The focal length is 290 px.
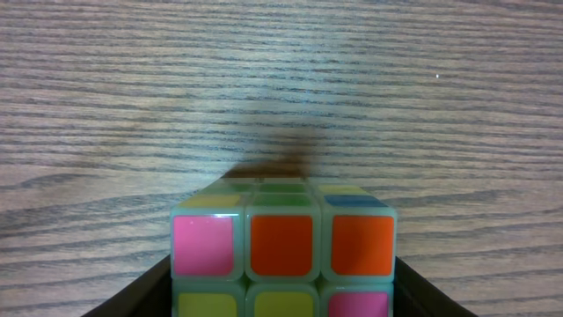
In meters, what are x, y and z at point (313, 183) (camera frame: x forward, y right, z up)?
(0.118, 0.014, -0.011)

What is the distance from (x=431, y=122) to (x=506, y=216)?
0.180 feet

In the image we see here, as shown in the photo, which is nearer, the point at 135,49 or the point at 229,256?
the point at 229,256

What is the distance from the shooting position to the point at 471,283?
129 millimetres

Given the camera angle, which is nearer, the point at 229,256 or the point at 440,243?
the point at 229,256

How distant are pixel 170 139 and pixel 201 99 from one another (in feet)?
0.07

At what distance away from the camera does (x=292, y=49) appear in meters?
0.12

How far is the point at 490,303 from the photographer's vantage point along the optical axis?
0.13 m

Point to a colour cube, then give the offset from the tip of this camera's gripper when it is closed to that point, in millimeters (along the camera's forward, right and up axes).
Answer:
[283, 244], offset (-27, 1, 14)

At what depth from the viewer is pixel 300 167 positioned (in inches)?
4.90

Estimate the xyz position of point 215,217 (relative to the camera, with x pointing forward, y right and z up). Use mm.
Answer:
(68, -15, -14)

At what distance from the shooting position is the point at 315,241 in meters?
0.07

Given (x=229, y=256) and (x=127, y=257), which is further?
(x=127, y=257)

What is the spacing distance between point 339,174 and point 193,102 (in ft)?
0.23

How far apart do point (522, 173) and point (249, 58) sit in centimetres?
13.1

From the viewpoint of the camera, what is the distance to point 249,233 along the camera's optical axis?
68 millimetres

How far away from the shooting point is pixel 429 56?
0.402 ft

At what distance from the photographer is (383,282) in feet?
0.23
